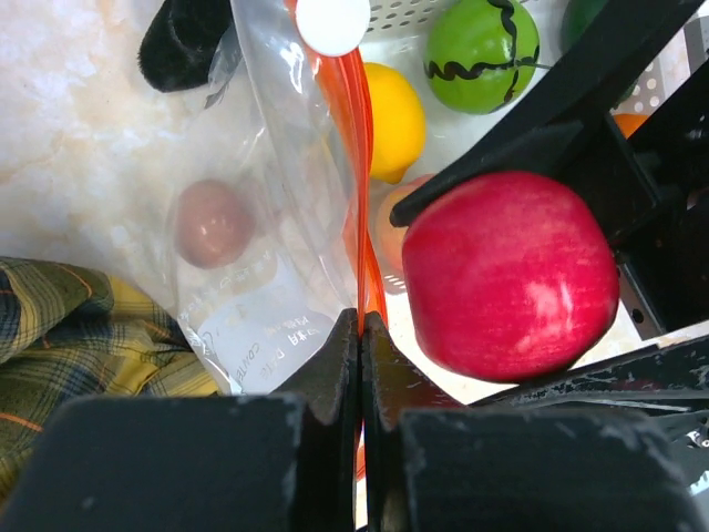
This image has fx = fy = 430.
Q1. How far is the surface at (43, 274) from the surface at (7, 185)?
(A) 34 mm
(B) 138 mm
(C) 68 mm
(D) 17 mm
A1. B

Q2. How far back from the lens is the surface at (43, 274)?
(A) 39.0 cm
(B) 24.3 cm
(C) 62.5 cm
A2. B

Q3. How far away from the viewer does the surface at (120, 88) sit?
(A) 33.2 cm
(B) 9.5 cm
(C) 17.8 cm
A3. A

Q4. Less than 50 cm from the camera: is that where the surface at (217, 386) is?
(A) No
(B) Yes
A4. B

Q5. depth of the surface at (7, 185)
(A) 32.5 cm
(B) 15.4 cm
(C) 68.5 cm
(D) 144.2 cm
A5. A

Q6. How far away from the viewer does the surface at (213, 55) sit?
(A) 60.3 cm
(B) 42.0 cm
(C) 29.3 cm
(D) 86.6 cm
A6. C

